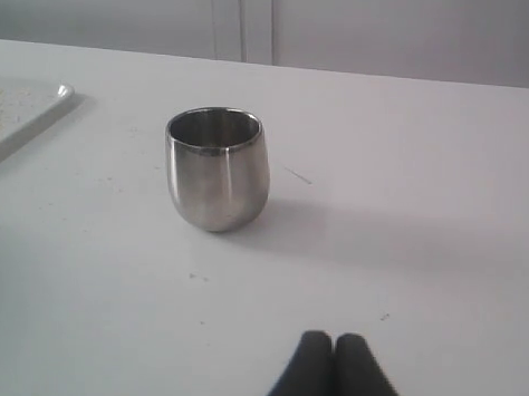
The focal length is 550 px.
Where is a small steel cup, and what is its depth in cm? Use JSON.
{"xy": [218, 170], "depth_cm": 36.9}
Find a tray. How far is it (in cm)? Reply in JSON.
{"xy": [22, 110], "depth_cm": 55.9}
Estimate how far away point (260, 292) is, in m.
0.379
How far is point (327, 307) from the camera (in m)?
0.371
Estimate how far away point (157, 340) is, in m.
0.344
